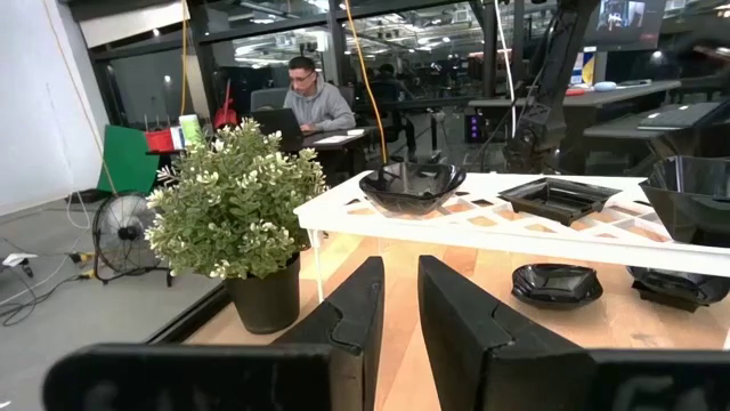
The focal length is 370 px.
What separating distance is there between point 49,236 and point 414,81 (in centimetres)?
373.8

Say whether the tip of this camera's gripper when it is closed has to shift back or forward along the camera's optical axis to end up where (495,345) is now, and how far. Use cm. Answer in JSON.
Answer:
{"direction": "back", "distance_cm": 5.1}

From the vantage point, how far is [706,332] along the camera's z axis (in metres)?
0.333

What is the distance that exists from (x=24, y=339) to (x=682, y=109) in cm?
323.5

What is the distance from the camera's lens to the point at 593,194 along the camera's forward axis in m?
0.262

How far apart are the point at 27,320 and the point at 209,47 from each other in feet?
9.685

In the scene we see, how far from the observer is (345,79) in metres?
3.509

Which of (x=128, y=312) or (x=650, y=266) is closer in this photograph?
(x=650, y=266)

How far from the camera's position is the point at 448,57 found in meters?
3.407

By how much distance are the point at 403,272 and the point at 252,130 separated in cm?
26.6

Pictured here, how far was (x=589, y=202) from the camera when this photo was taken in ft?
0.842

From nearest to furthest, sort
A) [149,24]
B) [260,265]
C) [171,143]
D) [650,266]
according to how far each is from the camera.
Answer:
[650,266]
[260,265]
[171,143]
[149,24]

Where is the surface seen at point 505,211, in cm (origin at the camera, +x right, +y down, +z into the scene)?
(10.1, 0.2, 27.1)

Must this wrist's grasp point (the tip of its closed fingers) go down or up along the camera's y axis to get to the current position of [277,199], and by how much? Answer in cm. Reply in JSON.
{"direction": "up", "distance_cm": 2.8}

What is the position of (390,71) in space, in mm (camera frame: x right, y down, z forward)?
(211, -1306, 3492)

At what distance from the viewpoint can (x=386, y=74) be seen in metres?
3.499

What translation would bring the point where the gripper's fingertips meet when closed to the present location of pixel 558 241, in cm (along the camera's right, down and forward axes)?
(10.4, 0.0, 11.1)

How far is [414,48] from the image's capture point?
3.435m

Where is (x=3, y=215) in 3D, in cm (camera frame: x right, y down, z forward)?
(-350.8, 5.6, 352.3)

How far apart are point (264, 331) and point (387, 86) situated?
338.2 centimetres

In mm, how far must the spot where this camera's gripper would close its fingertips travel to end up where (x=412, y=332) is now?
287

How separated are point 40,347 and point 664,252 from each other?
103.64 inches

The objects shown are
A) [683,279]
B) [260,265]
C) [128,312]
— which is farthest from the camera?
[128,312]

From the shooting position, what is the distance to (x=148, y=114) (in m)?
4.273

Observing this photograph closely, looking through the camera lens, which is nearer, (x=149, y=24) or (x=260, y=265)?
(x=260, y=265)

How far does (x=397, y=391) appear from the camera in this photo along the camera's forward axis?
0.995 ft

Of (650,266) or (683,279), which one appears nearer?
(650,266)
